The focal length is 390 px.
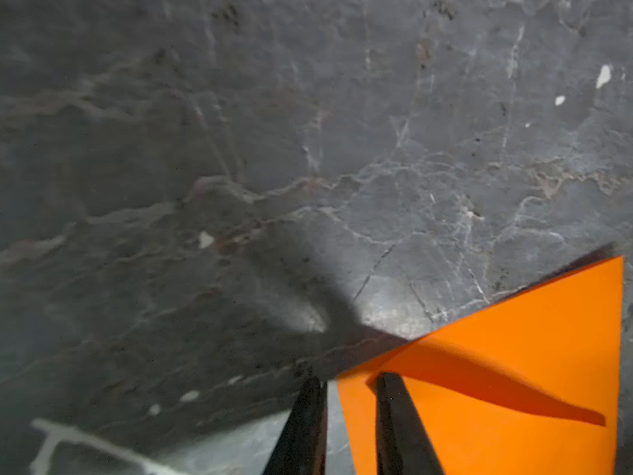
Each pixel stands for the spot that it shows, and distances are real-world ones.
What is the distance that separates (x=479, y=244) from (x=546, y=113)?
0.038 metres

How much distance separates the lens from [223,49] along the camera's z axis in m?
0.073

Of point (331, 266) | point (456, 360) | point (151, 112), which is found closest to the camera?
point (151, 112)

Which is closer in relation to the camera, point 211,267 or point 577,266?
point 211,267

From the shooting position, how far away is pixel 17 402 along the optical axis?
0.286 ft

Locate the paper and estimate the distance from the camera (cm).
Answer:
(509, 423), 13.0 cm

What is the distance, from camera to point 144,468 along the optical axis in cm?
10.0

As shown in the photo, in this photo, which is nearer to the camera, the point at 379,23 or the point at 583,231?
the point at 379,23

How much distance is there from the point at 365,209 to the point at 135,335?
5.5 centimetres

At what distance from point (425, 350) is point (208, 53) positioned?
0.089m

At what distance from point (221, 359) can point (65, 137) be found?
0.175 ft

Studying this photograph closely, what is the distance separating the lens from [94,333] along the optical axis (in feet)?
0.283

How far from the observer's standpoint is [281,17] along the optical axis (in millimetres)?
74

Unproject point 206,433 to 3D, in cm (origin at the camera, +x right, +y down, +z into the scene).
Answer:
(-2.5, 4.1, 10.1)

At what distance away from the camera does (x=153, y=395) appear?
94 millimetres

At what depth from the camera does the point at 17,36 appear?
66 mm

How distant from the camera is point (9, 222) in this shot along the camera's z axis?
0.075 metres

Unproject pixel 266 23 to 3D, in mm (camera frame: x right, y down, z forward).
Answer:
(-10, -39, 74)
